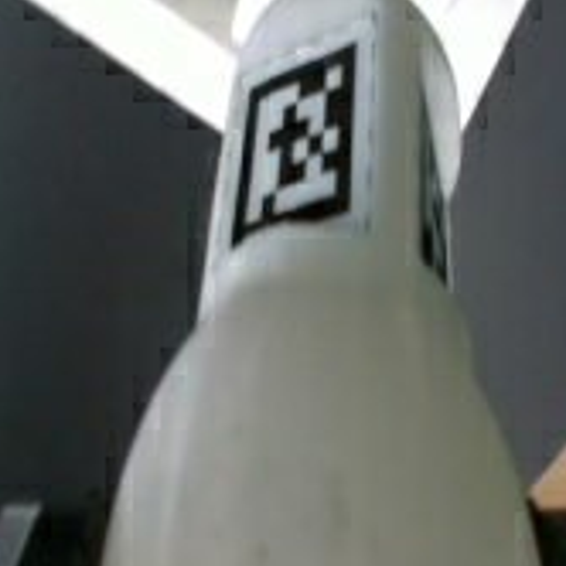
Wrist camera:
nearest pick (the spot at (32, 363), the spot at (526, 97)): the spot at (526, 97)
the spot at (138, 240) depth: 28 centimeters
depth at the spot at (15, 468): 38 centimeters
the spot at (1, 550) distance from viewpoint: 8 centimeters
